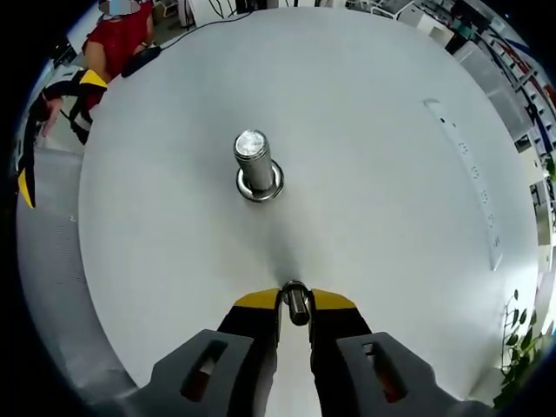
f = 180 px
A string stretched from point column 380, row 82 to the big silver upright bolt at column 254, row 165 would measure 23.8 cm.
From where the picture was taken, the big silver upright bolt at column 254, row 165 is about 9.6 cm away.
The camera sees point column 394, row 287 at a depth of 13.8 cm.
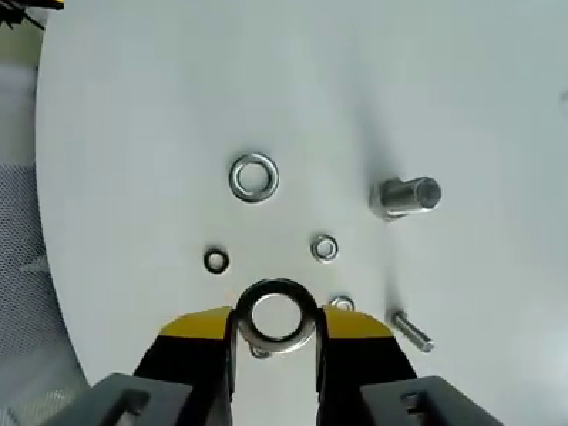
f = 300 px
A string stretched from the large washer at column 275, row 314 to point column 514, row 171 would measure 24.9 cm.
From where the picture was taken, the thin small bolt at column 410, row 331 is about 18.4 cm away.
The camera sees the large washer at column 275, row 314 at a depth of 22.0 cm.
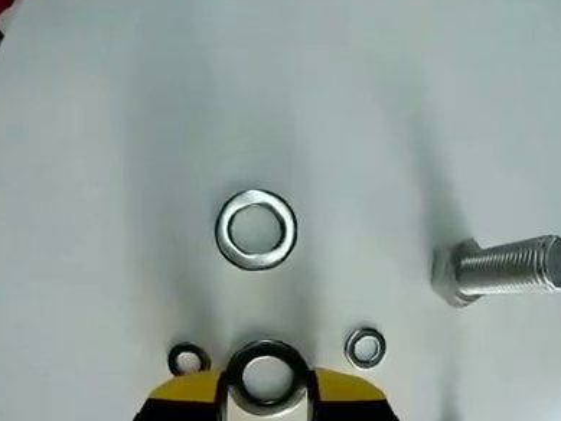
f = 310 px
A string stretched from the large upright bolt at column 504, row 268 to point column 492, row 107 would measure 13.9 cm.
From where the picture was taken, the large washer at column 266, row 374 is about 11.9 cm away.
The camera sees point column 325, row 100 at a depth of 15.5 cm.
